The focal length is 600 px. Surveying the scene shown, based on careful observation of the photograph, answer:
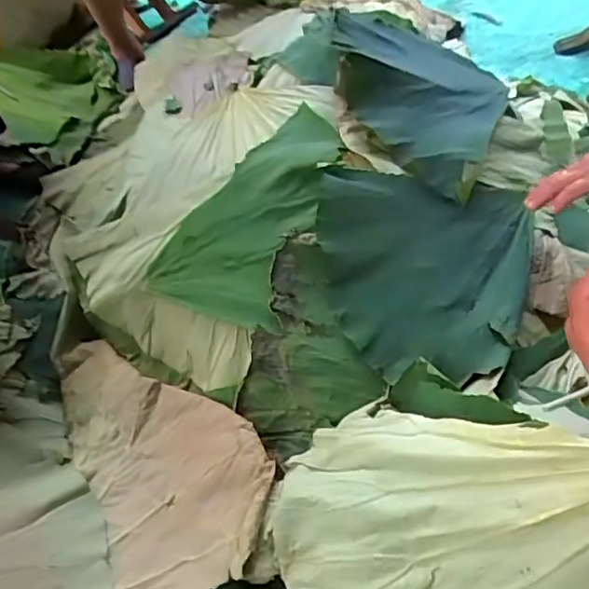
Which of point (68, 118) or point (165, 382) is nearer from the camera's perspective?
point (165, 382)

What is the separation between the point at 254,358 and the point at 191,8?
1634mm

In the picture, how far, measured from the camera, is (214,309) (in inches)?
28.93

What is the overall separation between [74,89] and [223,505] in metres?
1.249

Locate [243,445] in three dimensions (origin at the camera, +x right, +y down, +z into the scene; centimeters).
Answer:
(-5.6, 16.8, 66.4)

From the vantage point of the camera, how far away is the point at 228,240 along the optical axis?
755mm

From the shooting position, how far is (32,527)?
66.0 cm

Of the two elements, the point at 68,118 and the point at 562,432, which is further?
the point at 68,118

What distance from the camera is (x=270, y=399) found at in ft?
2.316

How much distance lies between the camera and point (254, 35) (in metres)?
1.084

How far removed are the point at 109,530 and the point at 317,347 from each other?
30.8 centimetres

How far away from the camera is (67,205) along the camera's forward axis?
104.7cm

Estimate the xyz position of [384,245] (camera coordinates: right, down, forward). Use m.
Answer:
(0.113, -0.061, 0.753)

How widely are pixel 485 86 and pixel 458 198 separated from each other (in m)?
0.296

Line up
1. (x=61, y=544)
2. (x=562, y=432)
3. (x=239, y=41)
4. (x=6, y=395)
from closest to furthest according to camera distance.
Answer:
1. (x=562, y=432)
2. (x=61, y=544)
3. (x=6, y=395)
4. (x=239, y=41)

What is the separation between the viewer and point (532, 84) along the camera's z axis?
1.144m

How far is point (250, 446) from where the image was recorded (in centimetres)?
66.0

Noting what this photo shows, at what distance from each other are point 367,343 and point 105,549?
365 millimetres

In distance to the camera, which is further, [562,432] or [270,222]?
[270,222]

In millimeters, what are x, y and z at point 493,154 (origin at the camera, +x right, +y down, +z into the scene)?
(299, -211, 902)

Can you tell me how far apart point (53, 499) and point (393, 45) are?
2.654ft

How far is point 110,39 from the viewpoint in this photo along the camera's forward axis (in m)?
1.530

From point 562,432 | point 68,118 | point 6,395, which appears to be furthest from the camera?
point 68,118
